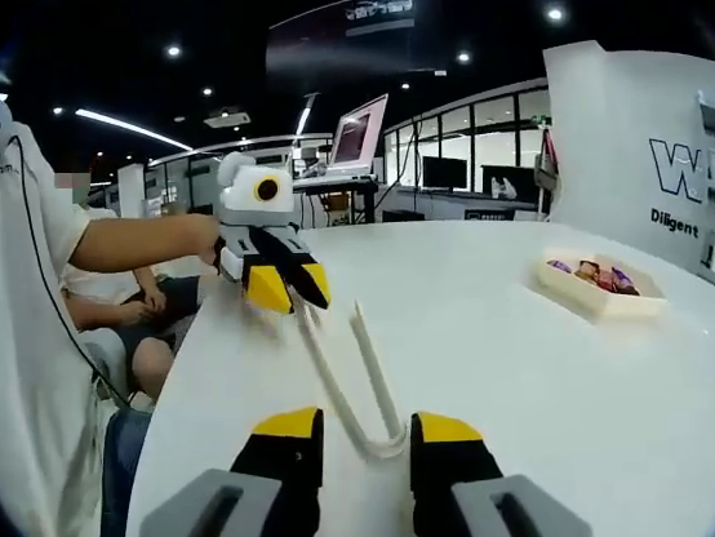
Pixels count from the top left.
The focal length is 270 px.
Q: Tell me the distance from the viewpoint to the white table located at (554, 390). Give it in inches. Roughly is fine.
A: Around 5 in.
Q: Would the spot at pixel (434, 186) be more than 58 in from the camera in this shot? Reply YES or NO.
A: YES.
Q: Checking: how far is the spot at pixel (487, 231) from my camera right now? Give it in inches. Roughly is fine.
A: Its depth is about 25 in.
Q: Figure out whether the spot at pixel (457, 487) or the spot at pixel (337, 385) is nearer the camera.
A: Looks like the spot at pixel (457, 487).
Q: Work out which of the spot at pixel (183, 248) and the spot at pixel (359, 318) is closer to the camera.
A: I'd say the spot at pixel (359, 318).
Q: i need the depth for the spot at pixel (221, 120)
Give it in inches. Roughly is fine.
A: Estimated at 167 in.
Q: If you stretched a string from the spot at pixel (221, 120) straight to the white table located at (554, 390), how long would it be? Give it in inches. Roughly is fine.
A: Approximately 228 in.
